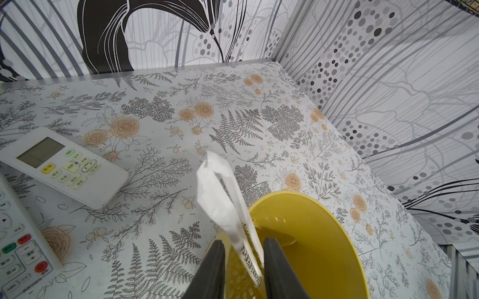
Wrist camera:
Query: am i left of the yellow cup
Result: yes
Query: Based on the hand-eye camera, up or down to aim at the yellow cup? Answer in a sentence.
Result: I'd say down.
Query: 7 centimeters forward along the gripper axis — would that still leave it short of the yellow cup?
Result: no
